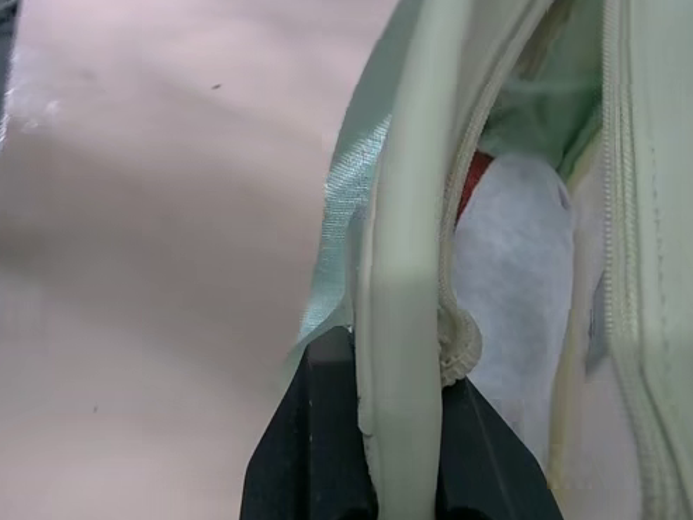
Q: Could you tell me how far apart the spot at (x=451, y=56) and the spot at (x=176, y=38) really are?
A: About 0.247 meters.
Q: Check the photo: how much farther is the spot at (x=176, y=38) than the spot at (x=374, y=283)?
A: The spot at (x=176, y=38) sits 0.218 meters further back.
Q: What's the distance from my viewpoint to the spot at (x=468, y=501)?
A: That's 0.058 meters.
